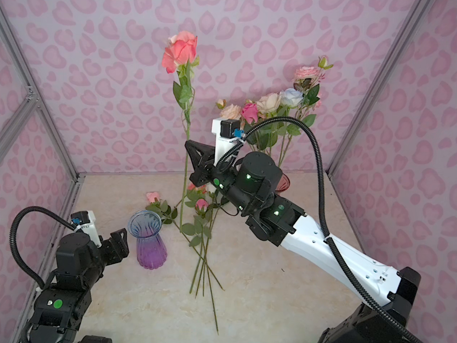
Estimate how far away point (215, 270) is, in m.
0.93
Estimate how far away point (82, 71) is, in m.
0.92
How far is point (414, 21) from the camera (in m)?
0.77
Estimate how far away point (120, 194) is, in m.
1.17
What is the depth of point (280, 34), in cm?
84.0
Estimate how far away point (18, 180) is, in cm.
89.7
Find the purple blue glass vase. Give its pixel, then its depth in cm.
(145, 225), 85.0 cm
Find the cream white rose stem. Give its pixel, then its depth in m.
(268, 104), 0.799 m
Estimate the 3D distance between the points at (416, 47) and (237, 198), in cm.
79.0
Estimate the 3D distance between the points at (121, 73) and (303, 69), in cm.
58.7
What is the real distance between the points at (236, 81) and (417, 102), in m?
0.55
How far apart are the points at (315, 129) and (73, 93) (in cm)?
95.2
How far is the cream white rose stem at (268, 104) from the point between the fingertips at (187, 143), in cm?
34.0
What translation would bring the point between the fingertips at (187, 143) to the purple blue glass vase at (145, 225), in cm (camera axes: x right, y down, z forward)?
-13.4, 21.2, 23.8
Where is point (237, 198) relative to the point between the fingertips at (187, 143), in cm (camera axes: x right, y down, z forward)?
9.9, 12.5, -8.8
